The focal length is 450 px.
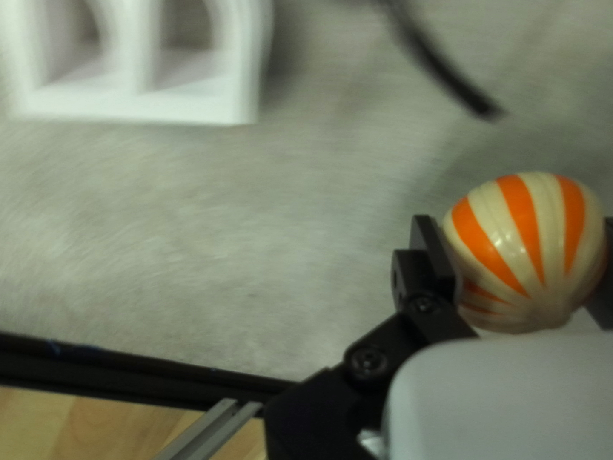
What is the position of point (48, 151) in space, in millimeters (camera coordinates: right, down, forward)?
(-100, -30, 182)

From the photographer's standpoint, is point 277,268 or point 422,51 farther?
point 277,268

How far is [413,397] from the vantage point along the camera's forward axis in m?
0.07

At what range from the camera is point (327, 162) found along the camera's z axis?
0.20 meters

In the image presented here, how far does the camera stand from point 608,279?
0.14 meters

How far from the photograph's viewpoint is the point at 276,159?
19.7 centimetres

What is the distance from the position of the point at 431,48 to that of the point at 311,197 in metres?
0.08

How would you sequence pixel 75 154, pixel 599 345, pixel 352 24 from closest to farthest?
pixel 599 345 → pixel 352 24 → pixel 75 154

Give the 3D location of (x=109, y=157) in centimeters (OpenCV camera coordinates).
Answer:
(-7.9, -2.9, 18.7)

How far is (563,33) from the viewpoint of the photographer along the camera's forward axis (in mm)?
175

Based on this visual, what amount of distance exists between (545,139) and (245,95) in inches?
5.88

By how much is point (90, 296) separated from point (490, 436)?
219mm

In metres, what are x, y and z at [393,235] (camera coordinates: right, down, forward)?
(0.046, 0.003, 0.237)

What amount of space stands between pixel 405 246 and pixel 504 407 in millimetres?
179

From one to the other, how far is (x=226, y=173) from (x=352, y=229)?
70 millimetres

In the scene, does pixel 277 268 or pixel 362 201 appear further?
pixel 277 268

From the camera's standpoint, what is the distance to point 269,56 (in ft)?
0.55

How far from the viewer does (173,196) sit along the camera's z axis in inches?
7.99

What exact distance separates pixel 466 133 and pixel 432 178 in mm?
26

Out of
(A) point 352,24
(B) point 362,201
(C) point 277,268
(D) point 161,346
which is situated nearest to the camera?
(A) point 352,24

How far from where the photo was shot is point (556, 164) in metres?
0.22

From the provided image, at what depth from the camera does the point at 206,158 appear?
0.19 meters

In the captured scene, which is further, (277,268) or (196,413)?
(196,413)
